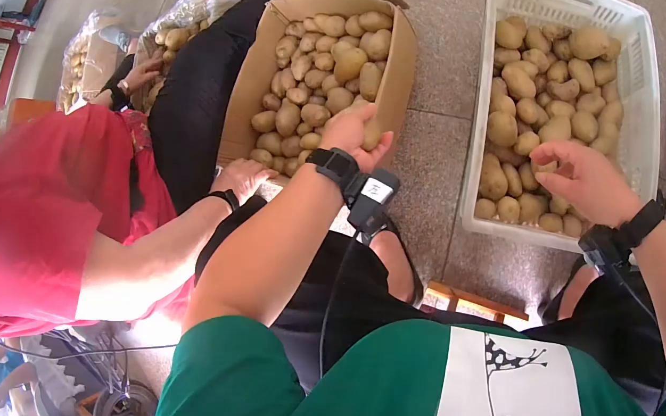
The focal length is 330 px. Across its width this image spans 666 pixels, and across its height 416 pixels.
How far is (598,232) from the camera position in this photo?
0.830 ft

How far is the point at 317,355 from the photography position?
0.358 metres

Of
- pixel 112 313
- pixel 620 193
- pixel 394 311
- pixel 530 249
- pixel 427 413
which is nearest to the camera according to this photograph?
pixel 427 413

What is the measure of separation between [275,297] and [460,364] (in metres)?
0.190

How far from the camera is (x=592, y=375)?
0.615ft

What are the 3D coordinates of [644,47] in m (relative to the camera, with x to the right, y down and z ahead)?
(0.512, -0.304, 0.311)

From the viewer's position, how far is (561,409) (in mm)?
167

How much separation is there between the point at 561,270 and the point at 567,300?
0.122m

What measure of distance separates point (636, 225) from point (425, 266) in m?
0.509

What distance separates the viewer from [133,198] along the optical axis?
17.57 inches

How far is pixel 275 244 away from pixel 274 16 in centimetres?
58.6

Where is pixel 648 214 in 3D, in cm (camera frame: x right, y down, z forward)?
(29.5, -0.4, 20.1)

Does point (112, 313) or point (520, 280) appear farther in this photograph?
point (520, 280)

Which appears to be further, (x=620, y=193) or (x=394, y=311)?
(x=394, y=311)

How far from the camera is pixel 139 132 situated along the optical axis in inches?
19.67

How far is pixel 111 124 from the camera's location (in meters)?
0.430

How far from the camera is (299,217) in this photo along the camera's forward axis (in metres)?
0.328

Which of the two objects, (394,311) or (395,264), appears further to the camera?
(395,264)

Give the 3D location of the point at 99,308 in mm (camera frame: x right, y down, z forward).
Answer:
(-286, 108, 306)

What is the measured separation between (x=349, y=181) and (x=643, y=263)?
1.077 feet

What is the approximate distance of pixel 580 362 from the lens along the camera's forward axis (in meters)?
0.207

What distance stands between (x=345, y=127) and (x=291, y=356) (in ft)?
0.897

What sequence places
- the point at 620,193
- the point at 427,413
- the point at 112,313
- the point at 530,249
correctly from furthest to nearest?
the point at 530,249
the point at 112,313
the point at 620,193
the point at 427,413
